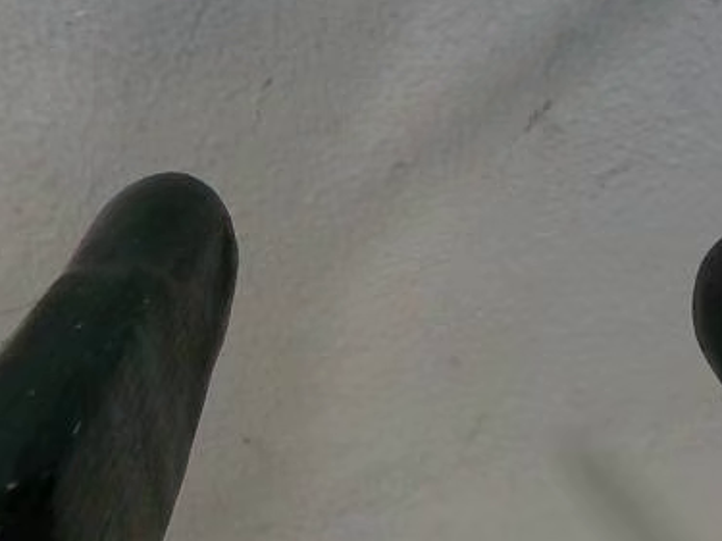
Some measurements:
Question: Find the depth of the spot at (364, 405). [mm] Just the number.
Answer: 250

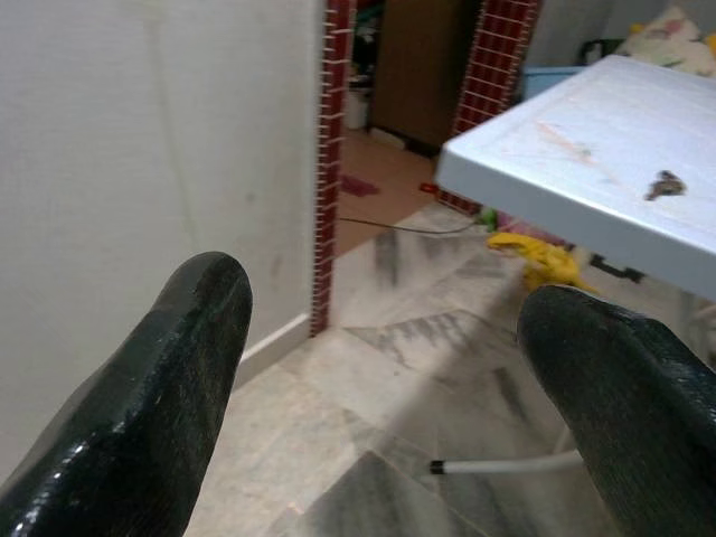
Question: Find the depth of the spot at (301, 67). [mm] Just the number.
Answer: 807

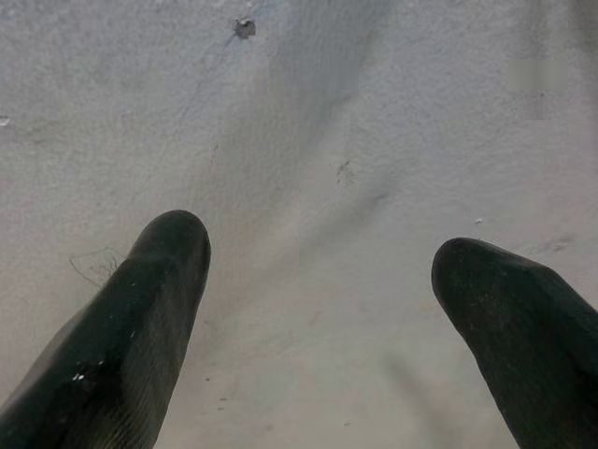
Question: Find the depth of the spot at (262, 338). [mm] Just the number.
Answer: 275

